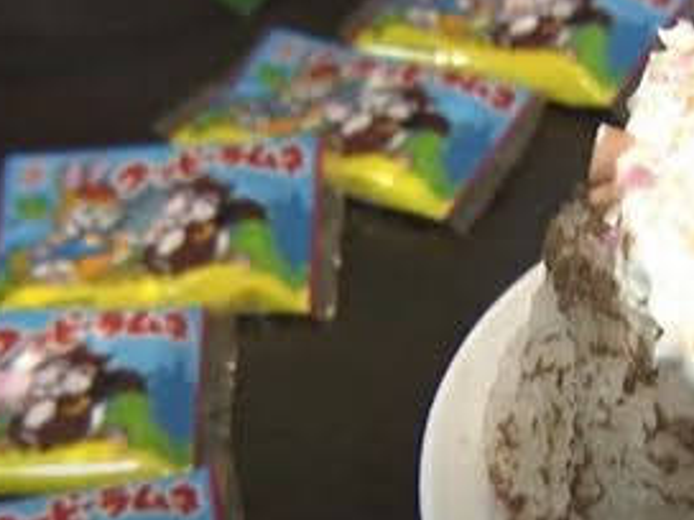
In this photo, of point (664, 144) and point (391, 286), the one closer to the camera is point (664, 144).
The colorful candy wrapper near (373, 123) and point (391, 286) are 5 cm apart.
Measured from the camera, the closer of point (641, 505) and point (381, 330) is point (641, 505).
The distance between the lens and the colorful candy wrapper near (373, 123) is 60 cm.
